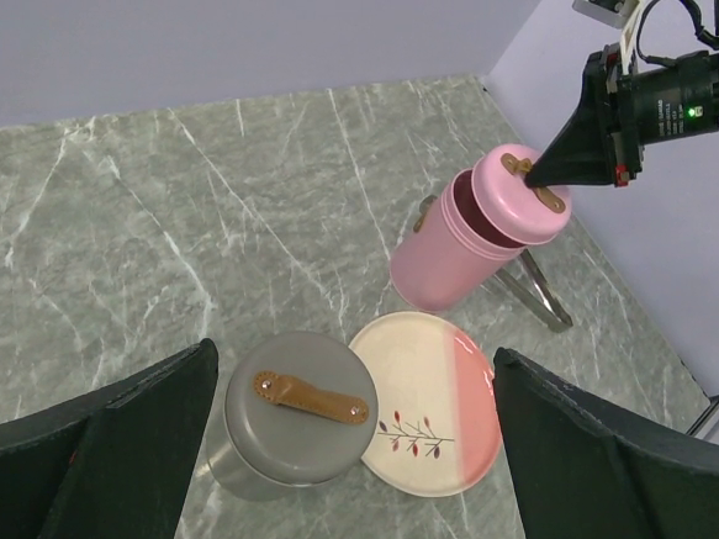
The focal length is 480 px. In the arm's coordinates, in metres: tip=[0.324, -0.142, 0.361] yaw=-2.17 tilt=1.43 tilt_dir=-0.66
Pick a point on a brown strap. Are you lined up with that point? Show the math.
Brown strap: pixel (280, 389)
Where the gripper would land if lowered straight down: (217, 501)
Offset right in the picture ≈ 0.012 m
Offset up in the picture ≈ 0.048 m
Picture right, in the arm's axes = (cos(yaw), sin(yaw)) = (cos(-2.17), sin(-2.17)) = (-0.564, -0.826)
Picture up, in the arm's axes = (-sin(yaw), cos(yaw)) = (0.826, -0.564)
Move = offset right × picture right + offset up × picture up = 0.012 × (-0.564, -0.826) + 0.048 × (0.826, -0.564) = (0.033, -0.037) m
Goal = tip + move = (0.324, -0.142) + (0.033, -0.037) = (0.357, -0.179) m
Length of the move = √(0.033² + (-0.037)²) = 0.050 m
Lined up (within 0.02 m)? 0.050 ≥ 0.02, so no
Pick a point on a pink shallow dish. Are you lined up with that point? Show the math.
Pink shallow dish: pixel (437, 443)
Where the gripper would land if lowered straight down: (217, 501)
Offset right in the picture ≈ 0.222 m
Offset up in the picture ≈ 0.073 m
Picture right, in the arm's axes = (cos(yaw), sin(yaw)) = (cos(-2.17), sin(-2.17)) = (-0.564, -0.826)
Picture up, in the arm's axes = (-sin(yaw), cos(yaw)) = (0.826, -0.564)
Move = offset right × picture right + offset up × picture up = 0.222 × (-0.564, -0.826) + 0.073 × (0.826, -0.564) = (-0.065, -0.225) m
Goal = tip + move = (0.324, -0.142) + (-0.065, -0.225) = (0.259, -0.367) m
Length of the move = √((-0.065)² + (-0.225)²) = 0.234 m
Lined up (within 0.02 m)? 0.234 ≥ 0.02, so no
